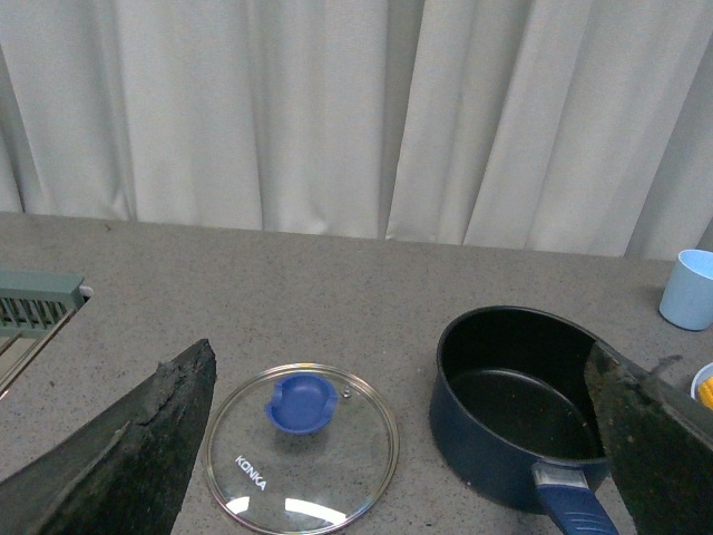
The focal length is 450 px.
(1) What forward distance along the gripper's pointing direction separates the fingertips from the pot at (x=514, y=420) in cm? Just the number.
Solution: 21.8
(2) Would you say the pot at (x=514, y=420) is left or right of the gripper?
Solution: right
(3) Please report the up or down distance, in the wrist camera image, between the gripper's pointing line and the pot at (x=514, y=420). Measure in cm.
Solution: down by 26.6
